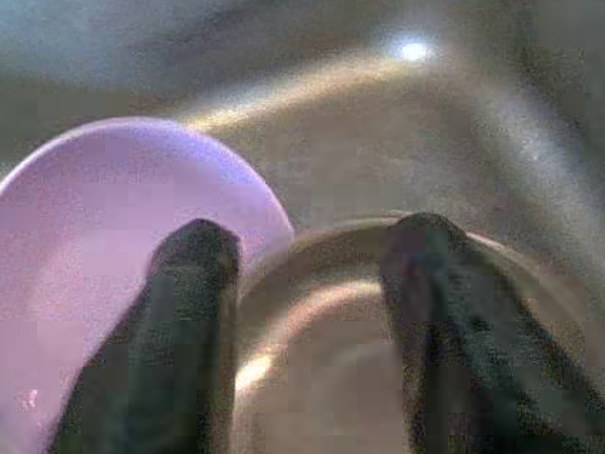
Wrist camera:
how far between pixel (x=568, y=59) and pixel (x=80, y=383)
(A) 0.37 m
(B) 0.25 m
(C) 0.17 m
(D) 0.55 m

B

Can you measure pixel (x=193, y=241) to pixel (x=204, y=180)?
(A) 0.20 m
(B) 0.42 m

A

Which one is closer up, pixel (x=568, y=59) or pixel (x=193, y=46)?
(A) pixel (x=193, y=46)
(B) pixel (x=568, y=59)

B

